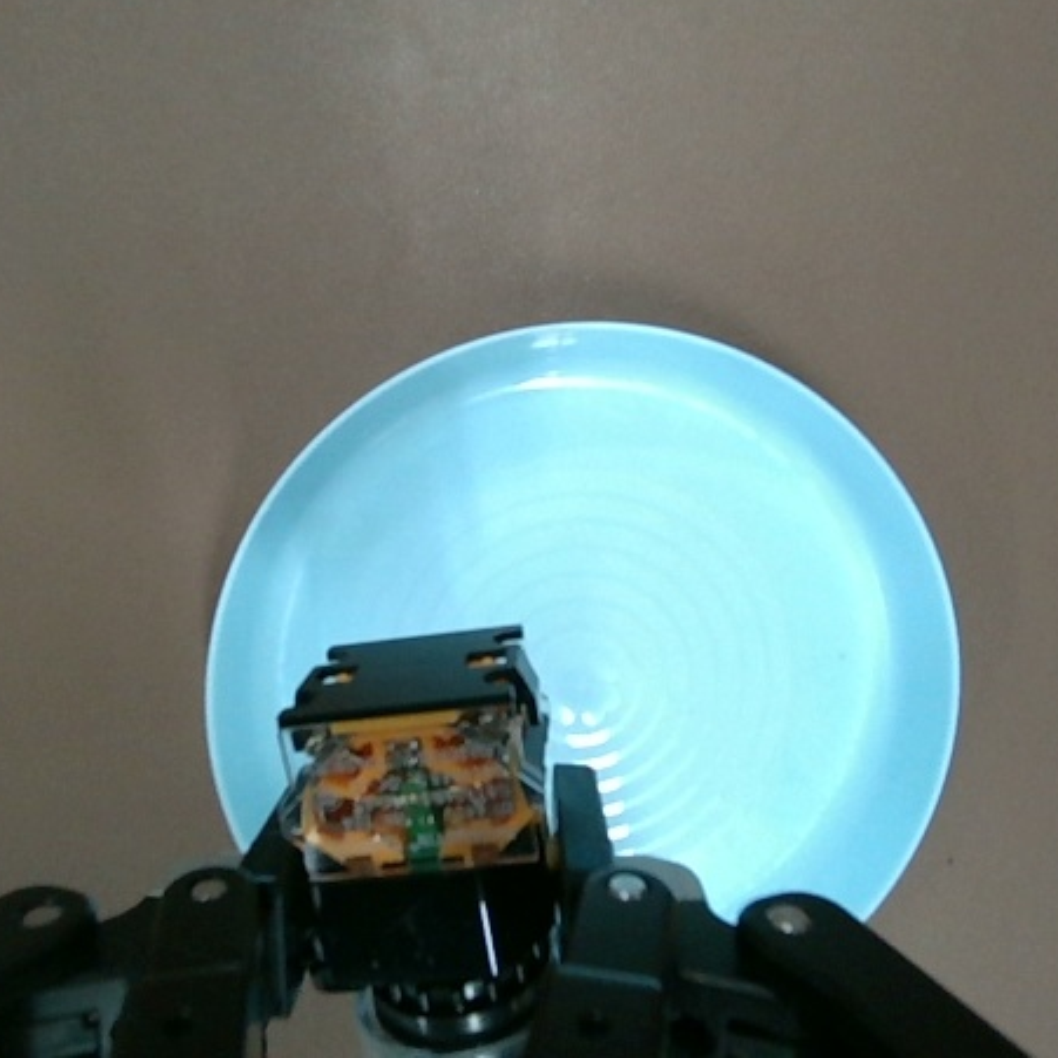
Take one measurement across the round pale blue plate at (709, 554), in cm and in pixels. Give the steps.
Physical size ≈ 18.0 cm
Edge pixels: (238, 555), (955, 660)
Size in the image = √((955 − 238)² + (660 − 555)²) = 725 px
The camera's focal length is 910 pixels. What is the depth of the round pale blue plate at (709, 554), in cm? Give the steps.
Depth = focal length × physical size ÷ size in the image = 910 × 18.0 ÷ 725 = 22.6 cm
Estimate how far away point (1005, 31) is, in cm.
22.7
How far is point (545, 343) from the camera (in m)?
0.217
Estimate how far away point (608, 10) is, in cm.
22.1
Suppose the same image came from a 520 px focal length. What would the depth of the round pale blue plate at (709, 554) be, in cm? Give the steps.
Depth = focal length × physical size ÷ size in the image = 520 × 18.0 ÷ 725 = 12.9 cm
